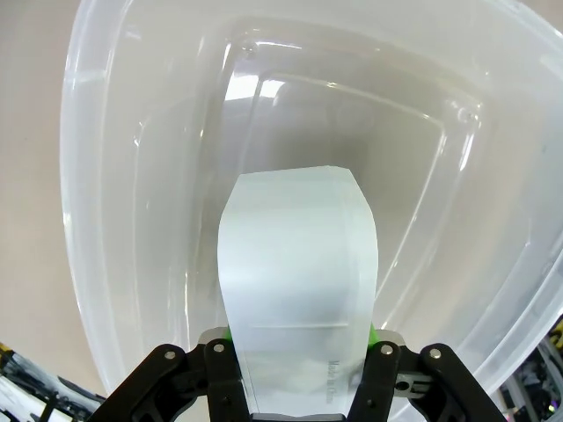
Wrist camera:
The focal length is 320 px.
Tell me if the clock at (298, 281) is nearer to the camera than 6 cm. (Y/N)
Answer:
N.
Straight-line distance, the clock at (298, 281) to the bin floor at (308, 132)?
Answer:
11.6 cm.
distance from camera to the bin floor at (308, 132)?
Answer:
18.0 cm.
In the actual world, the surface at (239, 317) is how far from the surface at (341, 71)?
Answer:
13.9 cm.
